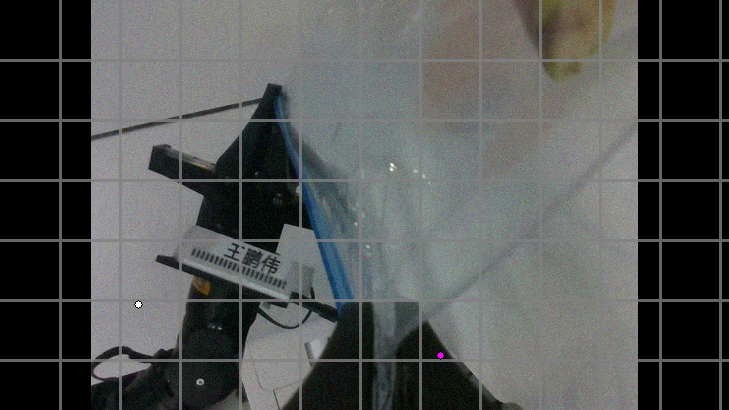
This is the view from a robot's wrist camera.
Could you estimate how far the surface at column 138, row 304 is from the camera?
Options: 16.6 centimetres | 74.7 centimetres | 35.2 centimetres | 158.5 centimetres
74.7 centimetres
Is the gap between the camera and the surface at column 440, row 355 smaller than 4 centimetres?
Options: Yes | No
No
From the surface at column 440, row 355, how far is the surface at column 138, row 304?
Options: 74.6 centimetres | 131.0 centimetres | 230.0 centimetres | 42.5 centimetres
74.6 centimetres
